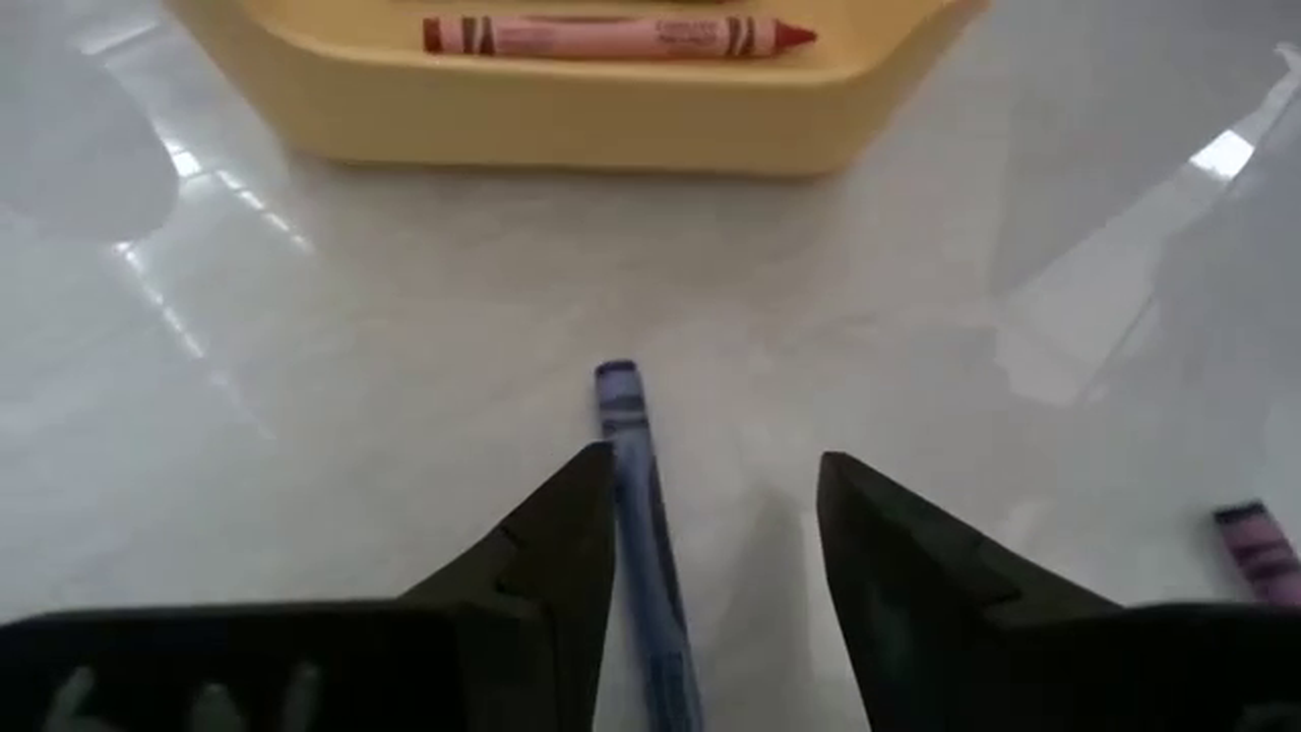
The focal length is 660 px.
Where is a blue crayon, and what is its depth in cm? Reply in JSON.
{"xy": [621, 395], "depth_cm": 12.6}
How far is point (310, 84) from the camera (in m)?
0.119
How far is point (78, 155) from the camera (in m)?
0.141
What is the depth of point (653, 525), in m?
0.117
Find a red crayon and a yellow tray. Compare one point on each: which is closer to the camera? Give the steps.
Red crayon: at (539, 37), depth ≈ 14.5 cm
Yellow tray: at (368, 100), depth ≈ 12.2 cm
Depths: 12.2 < 14.5
Closer to the camera: yellow tray
